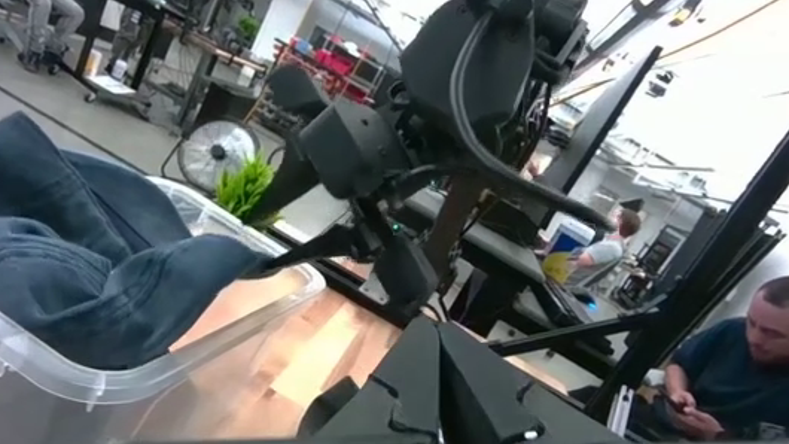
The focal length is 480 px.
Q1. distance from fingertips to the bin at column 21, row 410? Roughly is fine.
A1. about 23 cm

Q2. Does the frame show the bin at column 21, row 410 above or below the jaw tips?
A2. below

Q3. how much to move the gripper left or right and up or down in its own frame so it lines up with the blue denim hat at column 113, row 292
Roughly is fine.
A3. left 15 cm / down 4 cm

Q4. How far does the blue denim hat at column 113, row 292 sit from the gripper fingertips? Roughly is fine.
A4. about 19 cm

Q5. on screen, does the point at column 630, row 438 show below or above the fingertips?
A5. below

